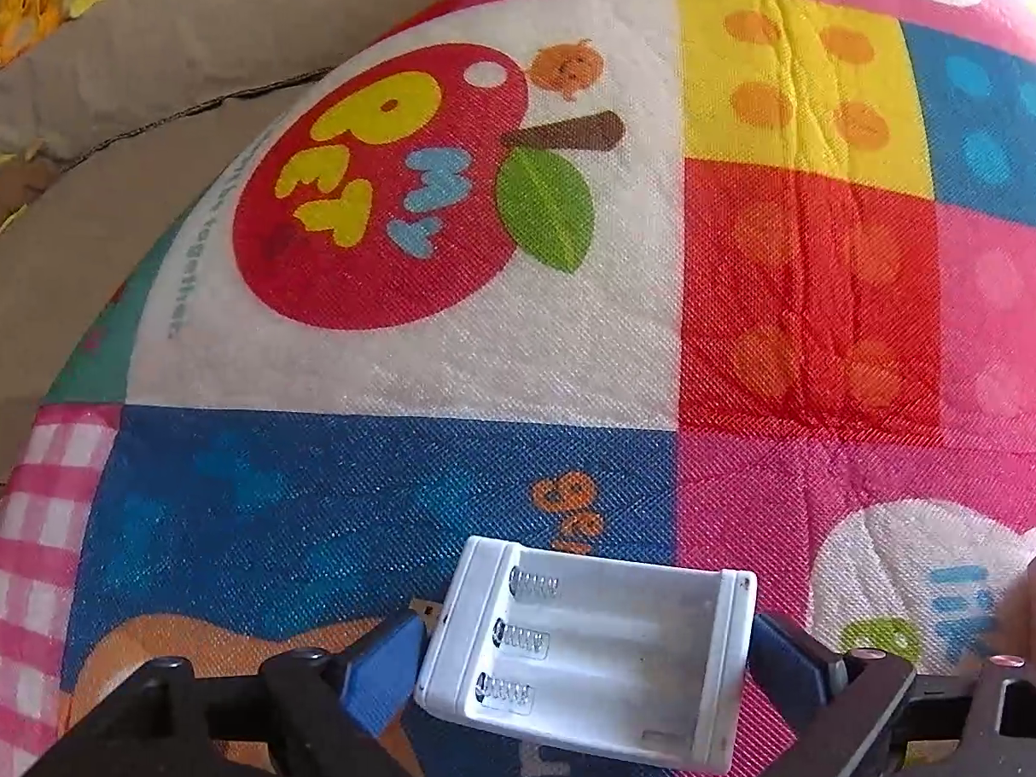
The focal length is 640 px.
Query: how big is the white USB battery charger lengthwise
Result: ~6.5 cm.
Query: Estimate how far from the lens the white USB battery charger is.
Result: ~13.3 cm.
